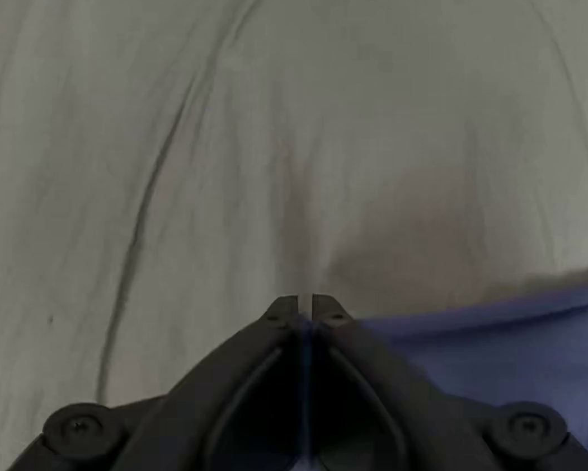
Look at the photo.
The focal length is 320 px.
> Need depth of the spot at 189,116 from the camera.
Approximately 6.2 in.
> I'm trying to tell which is farther from the camera, the spot at 379,289 or the spot at 433,110.
The spot at 433,110.
> How far back from the lens is the spot at 376,42?
About 6.9 in.
> i need the depth for the spot at 418,284
Depth: 5.4 in.
> Is the spot at 223,89 in excess of 10 in from the lens? Yes or no?
No
> Estimate the camera's range to the spot at 111,184.
Somewhere near 5.8 in.
